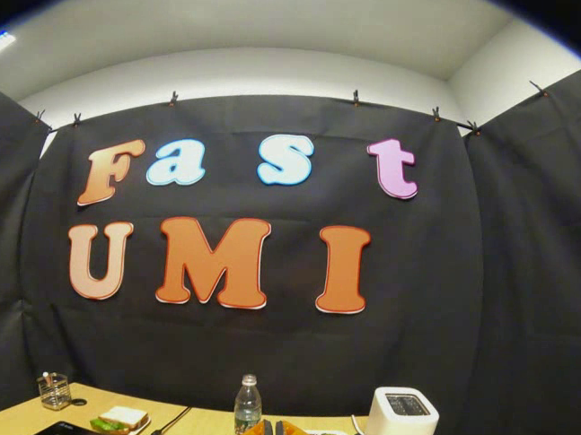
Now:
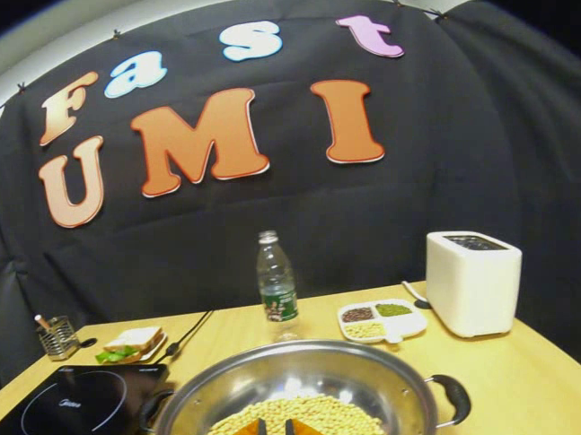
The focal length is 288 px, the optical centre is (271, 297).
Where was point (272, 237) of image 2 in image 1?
[252, 380]
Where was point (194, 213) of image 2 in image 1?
[194, 326]
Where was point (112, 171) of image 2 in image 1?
[134, 263]
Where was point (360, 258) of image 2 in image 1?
[321, 389]
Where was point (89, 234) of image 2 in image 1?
[99, 310]
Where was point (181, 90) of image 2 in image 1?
[212, 201]
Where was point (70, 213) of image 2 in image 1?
[88, 284]
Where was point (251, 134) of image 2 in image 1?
[258, 270]
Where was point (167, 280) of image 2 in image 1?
[156, 371]
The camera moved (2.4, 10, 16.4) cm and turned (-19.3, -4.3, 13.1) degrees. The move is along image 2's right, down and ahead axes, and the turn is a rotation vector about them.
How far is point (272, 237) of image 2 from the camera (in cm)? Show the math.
In image 1: (252, 380)
Lens distortion: too large to triangulate
Depth ≈ 45.9 cm
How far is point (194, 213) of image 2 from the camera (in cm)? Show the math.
In image 1: (194, 326)
Lens distortion: too large to triangulate
Depth ≈ 71.7 cm
